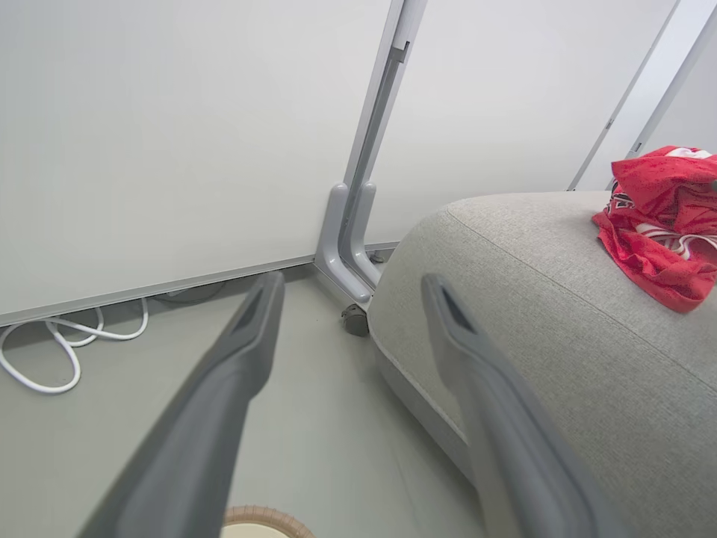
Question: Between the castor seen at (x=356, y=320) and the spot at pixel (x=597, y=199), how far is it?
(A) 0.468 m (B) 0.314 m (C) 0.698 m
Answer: (A) 0.468 m

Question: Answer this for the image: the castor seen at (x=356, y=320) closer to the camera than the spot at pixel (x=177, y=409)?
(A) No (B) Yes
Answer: (A) No

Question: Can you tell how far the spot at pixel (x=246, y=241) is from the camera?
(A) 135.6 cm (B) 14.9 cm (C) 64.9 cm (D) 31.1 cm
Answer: (C) 64.9 cm

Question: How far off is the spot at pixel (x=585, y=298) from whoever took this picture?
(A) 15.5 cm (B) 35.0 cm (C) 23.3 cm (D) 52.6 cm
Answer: (B) 35.0 cm

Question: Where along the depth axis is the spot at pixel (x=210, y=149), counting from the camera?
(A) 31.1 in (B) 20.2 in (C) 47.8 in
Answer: (B) 20.2 in

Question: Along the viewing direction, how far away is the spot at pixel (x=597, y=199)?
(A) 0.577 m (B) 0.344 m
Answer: (A) 0.577 m

